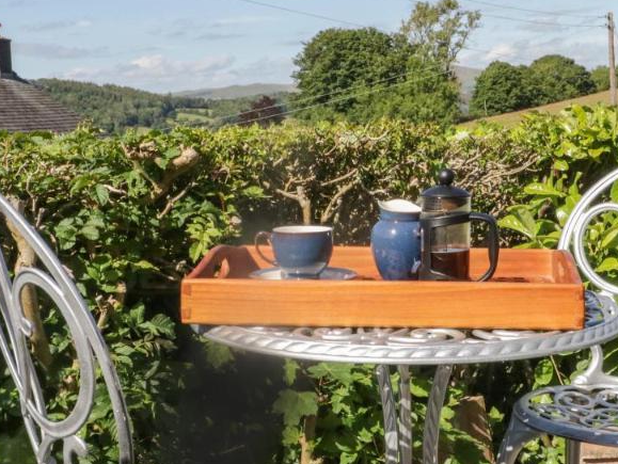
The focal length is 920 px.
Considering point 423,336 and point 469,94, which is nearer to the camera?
point 423,336

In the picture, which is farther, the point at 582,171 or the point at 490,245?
the point at 582,171

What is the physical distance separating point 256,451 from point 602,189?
1.27 meters

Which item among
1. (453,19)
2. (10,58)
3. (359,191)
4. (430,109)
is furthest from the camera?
(453,19)

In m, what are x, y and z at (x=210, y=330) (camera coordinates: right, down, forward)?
(-0.19, 0.19, 1.86)

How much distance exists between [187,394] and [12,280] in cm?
115

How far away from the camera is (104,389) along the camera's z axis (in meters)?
2.26

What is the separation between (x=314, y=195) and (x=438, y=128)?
660 mm

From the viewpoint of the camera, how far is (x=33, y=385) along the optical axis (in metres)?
1.50

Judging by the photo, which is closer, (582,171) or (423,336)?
(423,336)

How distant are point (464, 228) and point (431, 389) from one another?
46 cm

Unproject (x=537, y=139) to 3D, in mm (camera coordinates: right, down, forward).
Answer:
(829, -337, 3271)

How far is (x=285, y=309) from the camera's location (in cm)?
178

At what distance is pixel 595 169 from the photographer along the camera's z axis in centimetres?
330

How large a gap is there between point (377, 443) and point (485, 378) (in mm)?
705

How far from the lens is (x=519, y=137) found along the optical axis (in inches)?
129

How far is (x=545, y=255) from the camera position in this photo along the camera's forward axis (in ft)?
7.25

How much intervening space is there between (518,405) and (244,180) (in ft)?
3.21

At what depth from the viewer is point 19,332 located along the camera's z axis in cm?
146

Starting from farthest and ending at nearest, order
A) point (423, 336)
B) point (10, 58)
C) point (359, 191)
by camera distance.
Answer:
point (10, 58) → point (359, 191) → point (423, 336)

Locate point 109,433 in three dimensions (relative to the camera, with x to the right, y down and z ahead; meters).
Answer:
(-0.47, 0.48, 2.31)

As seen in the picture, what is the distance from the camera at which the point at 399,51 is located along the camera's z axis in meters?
48.2

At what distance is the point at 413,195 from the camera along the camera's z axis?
121 inches
